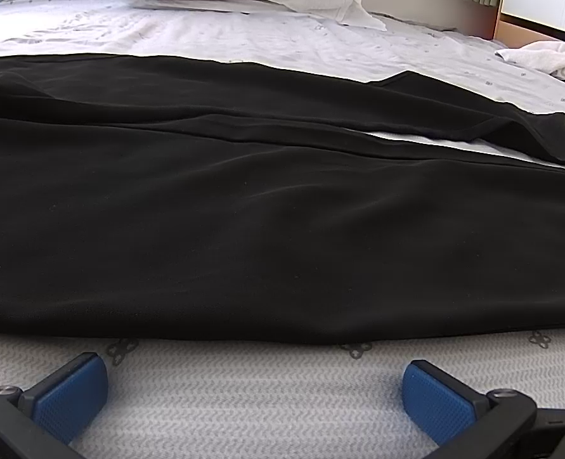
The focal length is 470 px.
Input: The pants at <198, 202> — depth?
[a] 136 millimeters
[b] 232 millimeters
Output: b
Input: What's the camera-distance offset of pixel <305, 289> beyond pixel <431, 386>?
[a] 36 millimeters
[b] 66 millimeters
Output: b
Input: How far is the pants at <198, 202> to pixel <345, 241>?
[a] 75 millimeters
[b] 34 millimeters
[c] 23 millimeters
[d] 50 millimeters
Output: a
